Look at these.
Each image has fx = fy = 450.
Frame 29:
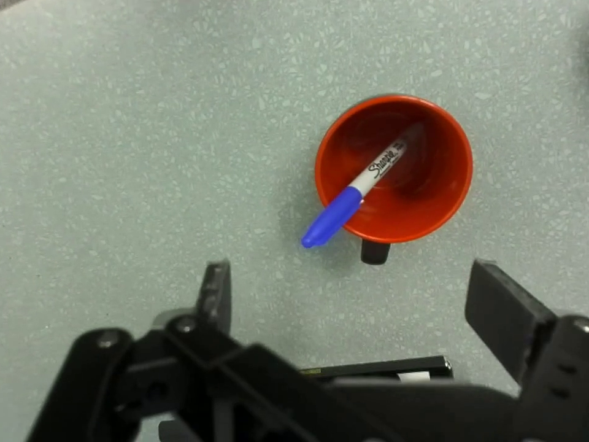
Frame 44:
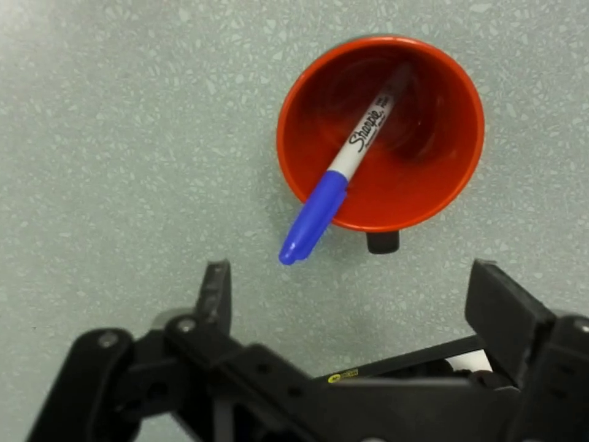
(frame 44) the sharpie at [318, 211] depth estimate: 20.7 centimeters
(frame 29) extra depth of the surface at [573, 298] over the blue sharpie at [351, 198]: 9.2 centimeters
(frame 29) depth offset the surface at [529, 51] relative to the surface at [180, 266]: -9.6 centimeters
